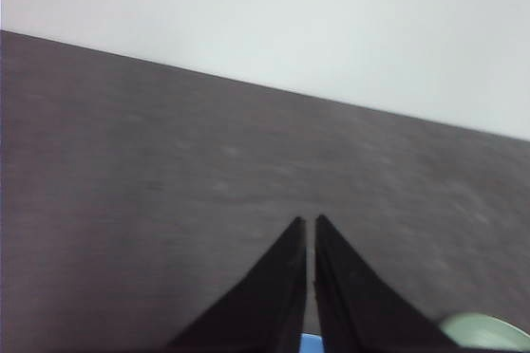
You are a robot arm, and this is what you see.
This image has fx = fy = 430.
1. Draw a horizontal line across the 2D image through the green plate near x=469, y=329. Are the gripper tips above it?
Yes.
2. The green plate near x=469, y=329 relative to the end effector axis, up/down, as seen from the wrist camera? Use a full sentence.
For the arm to point straight at the green plate near x=469, y=329, its up/down shift in the gripper's own frame is 31.1 cm down.
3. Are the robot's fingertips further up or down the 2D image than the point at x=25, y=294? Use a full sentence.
The robot's fingertips are further up in the 2D image.
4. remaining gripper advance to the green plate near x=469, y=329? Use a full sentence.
Measured along the approach axis, the fingertips are short of the green plate near x=469, y=329 by 26.8 cm.
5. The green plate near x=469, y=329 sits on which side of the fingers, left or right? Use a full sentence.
With the gripper as reference, the green plate near x=469, y=329 sits to the right.
